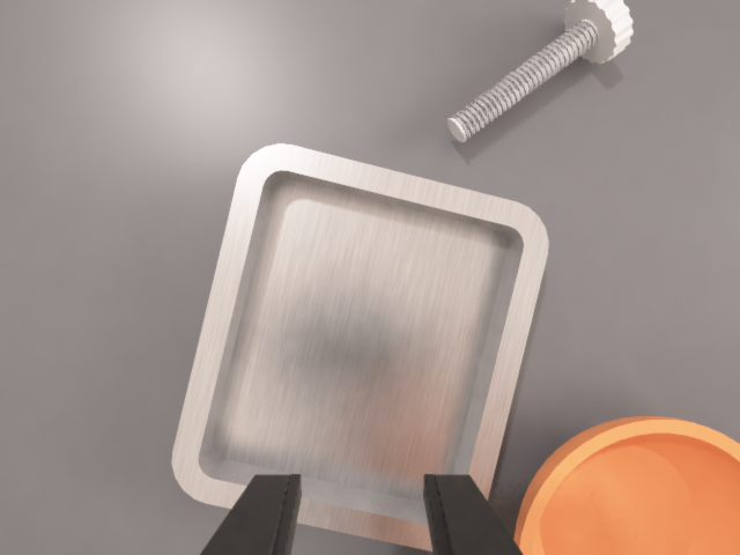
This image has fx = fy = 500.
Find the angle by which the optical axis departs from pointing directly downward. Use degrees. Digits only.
3
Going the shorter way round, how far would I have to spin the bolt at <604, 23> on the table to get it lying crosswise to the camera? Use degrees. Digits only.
37
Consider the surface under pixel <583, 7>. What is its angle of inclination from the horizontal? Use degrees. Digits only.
90
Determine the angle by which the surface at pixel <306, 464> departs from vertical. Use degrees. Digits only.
90
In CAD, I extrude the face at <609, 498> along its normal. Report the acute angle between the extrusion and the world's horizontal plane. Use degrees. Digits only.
90
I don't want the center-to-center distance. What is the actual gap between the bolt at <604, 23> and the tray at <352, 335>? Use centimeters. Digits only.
2
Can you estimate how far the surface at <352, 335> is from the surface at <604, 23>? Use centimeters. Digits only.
13
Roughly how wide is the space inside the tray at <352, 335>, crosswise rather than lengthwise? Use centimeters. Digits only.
9
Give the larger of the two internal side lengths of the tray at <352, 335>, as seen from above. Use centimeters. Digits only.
10
